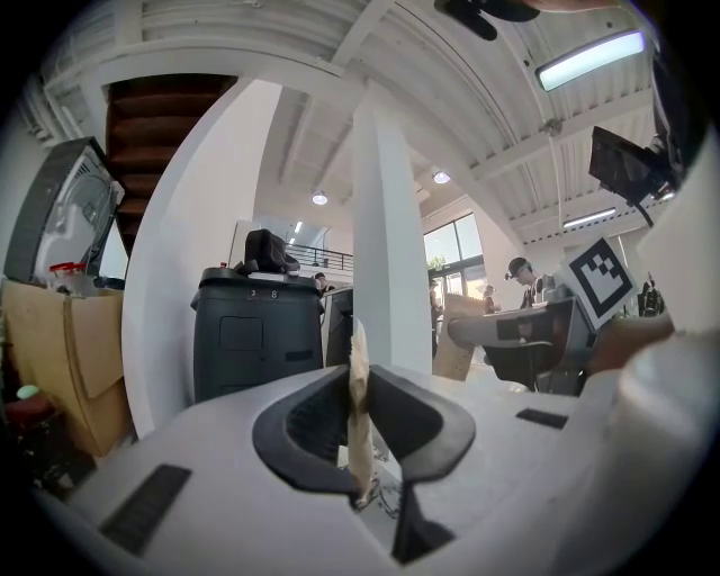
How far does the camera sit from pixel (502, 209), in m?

2.30 m

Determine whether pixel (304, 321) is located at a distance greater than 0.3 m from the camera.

Yes

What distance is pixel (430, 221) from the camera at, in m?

6.22 m

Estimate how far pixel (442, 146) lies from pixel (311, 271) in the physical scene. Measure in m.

5.48 m

